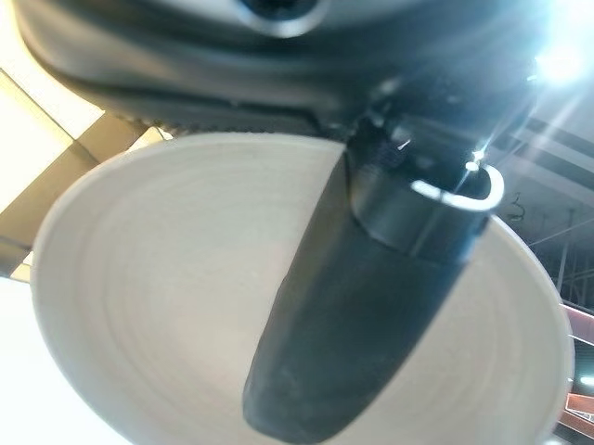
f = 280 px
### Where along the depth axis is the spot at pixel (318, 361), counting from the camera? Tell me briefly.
Roughly 2.5in from the viewpoint.

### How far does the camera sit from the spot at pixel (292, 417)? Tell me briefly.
About 3.0in from the camera.

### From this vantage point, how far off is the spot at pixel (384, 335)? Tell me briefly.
Around 2.3in.

